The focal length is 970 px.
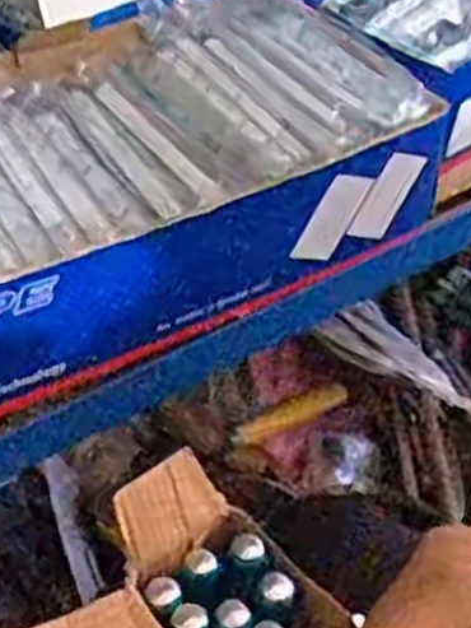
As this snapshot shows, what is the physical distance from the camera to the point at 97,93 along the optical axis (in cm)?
51.3

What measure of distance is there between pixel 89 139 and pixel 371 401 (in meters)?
0.62

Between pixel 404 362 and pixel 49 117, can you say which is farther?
pixel 404 362

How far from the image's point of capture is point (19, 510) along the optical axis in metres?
0.91

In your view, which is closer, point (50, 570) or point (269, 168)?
point (269, 168)

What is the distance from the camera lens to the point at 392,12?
0.56 metres

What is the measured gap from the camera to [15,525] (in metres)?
0.91

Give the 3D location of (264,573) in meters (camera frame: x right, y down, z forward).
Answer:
(0.011, 0.101, 0.376)

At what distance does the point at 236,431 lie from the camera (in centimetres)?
102.8

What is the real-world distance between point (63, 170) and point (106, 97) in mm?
60

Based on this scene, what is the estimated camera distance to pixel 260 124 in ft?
1.59

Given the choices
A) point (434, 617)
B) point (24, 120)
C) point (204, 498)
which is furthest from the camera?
point (24, 120)

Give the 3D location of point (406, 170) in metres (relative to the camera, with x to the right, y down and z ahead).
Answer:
(0.086, -0.073, 0.489)

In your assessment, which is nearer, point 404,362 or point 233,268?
point 233,268

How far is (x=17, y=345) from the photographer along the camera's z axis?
1.394ft

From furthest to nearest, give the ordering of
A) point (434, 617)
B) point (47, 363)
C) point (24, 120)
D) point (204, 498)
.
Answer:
point (24, 120), point (47, 363), point (204, 498), point (434, 617)

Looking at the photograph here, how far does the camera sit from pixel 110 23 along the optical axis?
0.54 metres

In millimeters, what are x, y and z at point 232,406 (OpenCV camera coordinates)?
(-4, 99, 1030)

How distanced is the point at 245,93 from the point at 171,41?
0.06 m

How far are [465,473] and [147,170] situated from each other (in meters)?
0.66

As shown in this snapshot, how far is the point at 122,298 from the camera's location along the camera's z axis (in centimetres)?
43.9

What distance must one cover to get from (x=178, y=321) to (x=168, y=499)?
0.376 ft

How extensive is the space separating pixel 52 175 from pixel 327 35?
17.3 centimetres
